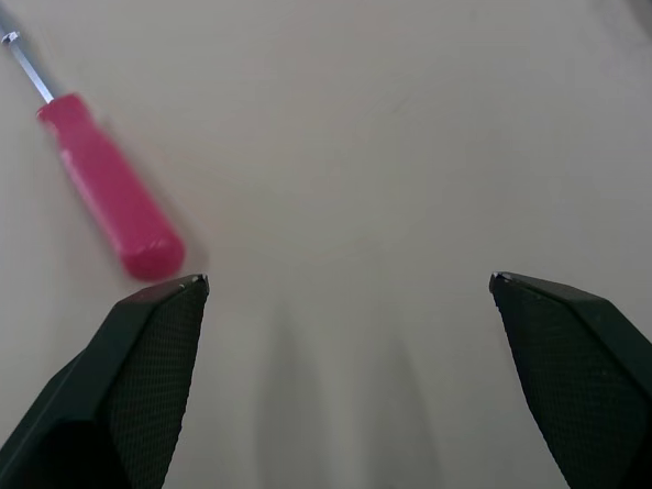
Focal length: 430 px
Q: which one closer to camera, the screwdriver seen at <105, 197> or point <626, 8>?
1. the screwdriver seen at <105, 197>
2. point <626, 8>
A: 1.
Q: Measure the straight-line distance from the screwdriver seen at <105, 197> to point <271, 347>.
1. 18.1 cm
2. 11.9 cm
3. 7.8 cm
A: 3.
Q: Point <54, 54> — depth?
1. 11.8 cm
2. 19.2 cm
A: 2.
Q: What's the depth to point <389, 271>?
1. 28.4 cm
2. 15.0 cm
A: 2.
